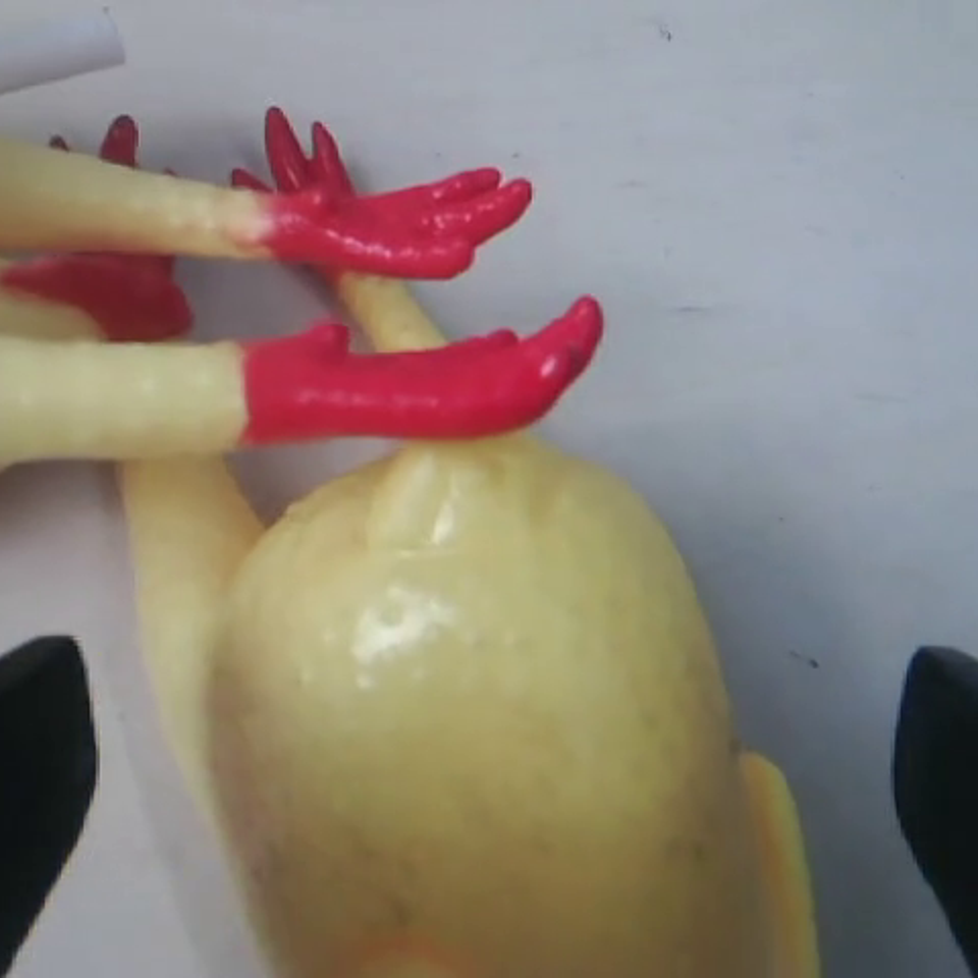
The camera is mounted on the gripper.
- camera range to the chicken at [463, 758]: 13 cm
